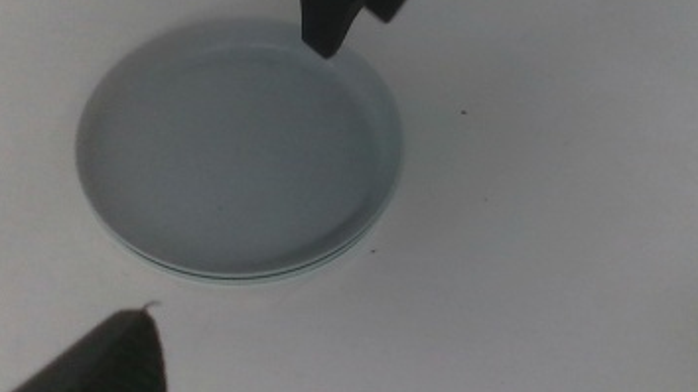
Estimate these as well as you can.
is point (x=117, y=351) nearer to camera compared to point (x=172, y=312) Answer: Yes
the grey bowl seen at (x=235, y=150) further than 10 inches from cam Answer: Yes
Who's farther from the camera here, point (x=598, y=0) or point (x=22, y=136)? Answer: Point (x=598, y=0)
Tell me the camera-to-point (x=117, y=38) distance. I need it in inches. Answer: 24 inches
